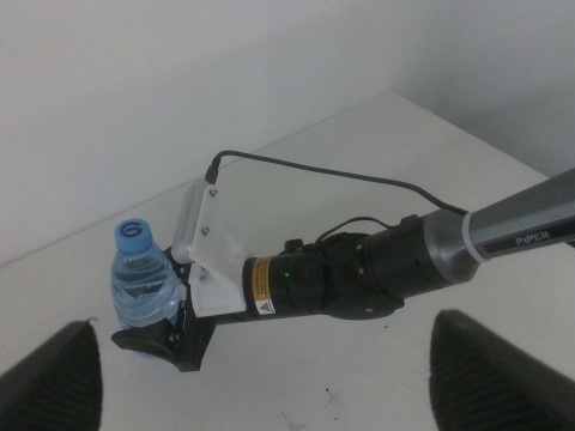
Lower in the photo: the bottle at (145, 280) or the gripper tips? In the photo, the gripper tips appear lower than the bottle at (145, 280).
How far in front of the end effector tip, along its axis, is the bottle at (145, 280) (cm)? 31.6cm forward.
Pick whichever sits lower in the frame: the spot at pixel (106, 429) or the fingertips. The spot at pixel (106, 429) is lower in the frame.
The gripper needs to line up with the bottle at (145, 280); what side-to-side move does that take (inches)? Something like 3.6in to the left.
